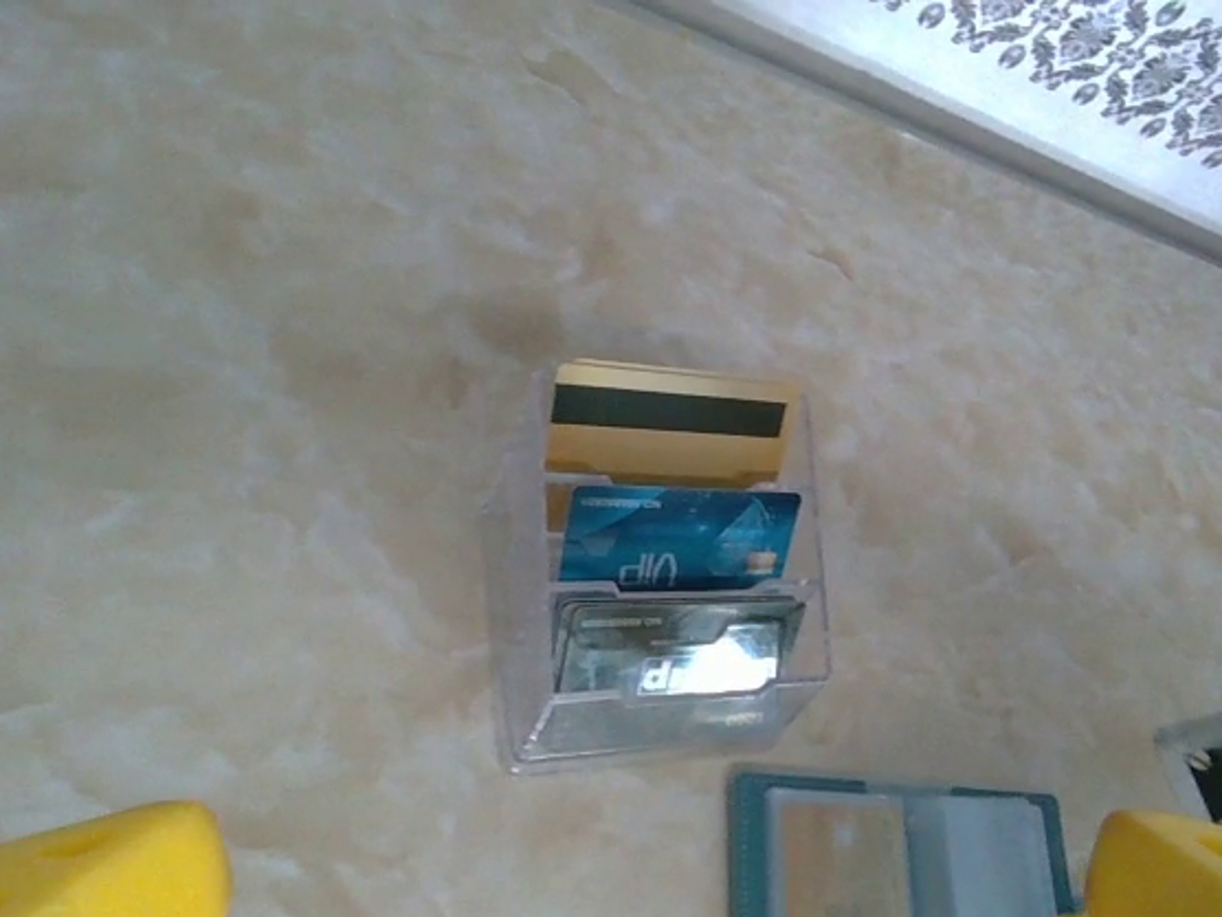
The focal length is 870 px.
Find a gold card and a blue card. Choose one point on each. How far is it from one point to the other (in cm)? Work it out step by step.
Gold card: at (669, 414), depth: about 28.5 cm
Blue card: at (680, 535), depth: about 28.7 cm
Difference in the image plane: about 4.0 cm
Depth difference = 28.7 - 28.5 = 0.2 cm
Total distance = sqrt(difference in the image plane^2 + depth difference^2) = sqrt(4.0^2 + 0.2^2) = 4.0 cm
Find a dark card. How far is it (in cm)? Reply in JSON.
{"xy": [675, 654], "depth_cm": 28.5}
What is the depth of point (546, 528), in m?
0.266
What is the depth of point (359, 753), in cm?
26.8
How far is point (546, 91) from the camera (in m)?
0.394
